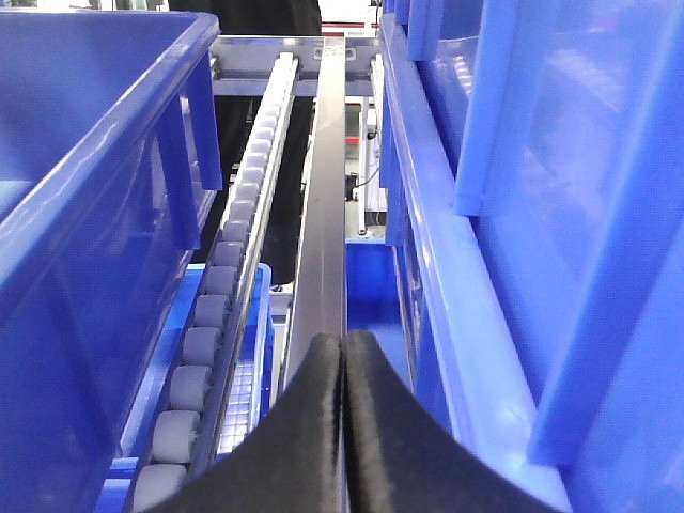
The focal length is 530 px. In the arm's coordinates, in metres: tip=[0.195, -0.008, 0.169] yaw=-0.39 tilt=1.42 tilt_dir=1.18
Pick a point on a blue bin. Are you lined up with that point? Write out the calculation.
Blue bin: at (105, 182)
Where the gripper would land, going straight down: (340, 399)
Gap right in the image ~ -0.104 m
Gap up in the image ~ 0.128 m
Image right, in the arm's axes = (cos(yaw), sin(yaw)) = (cos(-0.39), sin(-0.39)) = (0.925, -0.380)
Image up, in the arm's axes = (-sin(yaw), cos(yaw)) = (0.380, 0.925)
Move = gap right * image right + gap up * image up = -0.104 * (0.925, -0.380) + 0.128 * (0.380, 0.925) = (-0.048, 0.158) m
Goal = tip + move = (0.195, -0.008) + (-0.048, 0.158) = (0.147, 0.150) m
Length of the move = sqrt((-0.048)**2 + 0.158**2) = 0.165 m
Lined up (within 0.02 m)? 0.165 >= 0.02, so no
